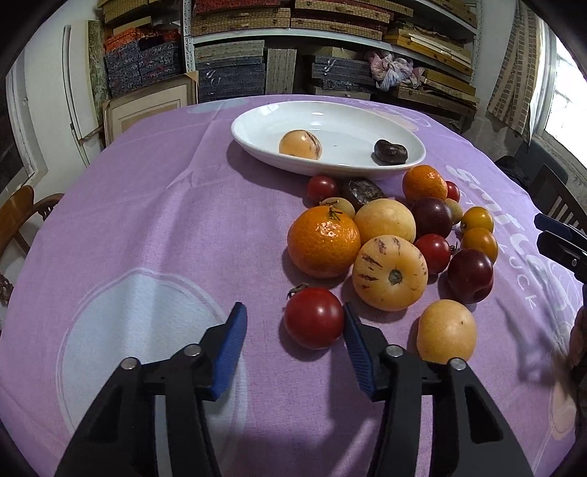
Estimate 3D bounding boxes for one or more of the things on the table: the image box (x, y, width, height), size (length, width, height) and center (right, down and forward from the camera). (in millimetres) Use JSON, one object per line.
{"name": "red cherry tomato", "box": [284, 287, 60, 63], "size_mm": [29, 26, 30], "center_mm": [10, 45, 111]}
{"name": "small tan fruit", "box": [352, 235, 76, 76], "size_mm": [44, 31, 42], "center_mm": [55, 26, 123]}

